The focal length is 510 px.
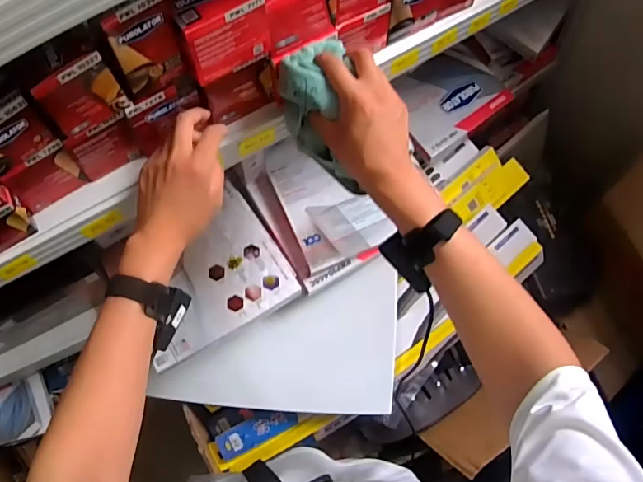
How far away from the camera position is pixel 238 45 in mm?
458

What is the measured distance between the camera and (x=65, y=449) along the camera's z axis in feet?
1.11

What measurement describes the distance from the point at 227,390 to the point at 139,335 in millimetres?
454

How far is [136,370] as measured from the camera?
427 mm

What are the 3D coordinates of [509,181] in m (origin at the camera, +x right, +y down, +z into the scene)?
(0.373, -0.102, 0.940)

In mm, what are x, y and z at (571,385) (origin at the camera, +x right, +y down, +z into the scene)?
(208, 118, 363)

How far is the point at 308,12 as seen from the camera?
1.570 ft

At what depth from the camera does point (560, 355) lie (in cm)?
39.8

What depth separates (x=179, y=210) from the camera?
489 millimetres

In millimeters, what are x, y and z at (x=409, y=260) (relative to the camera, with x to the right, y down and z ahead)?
(89, 21, 503)

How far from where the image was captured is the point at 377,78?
493 mm

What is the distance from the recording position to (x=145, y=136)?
50.6cm

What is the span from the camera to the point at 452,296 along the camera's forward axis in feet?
1.50
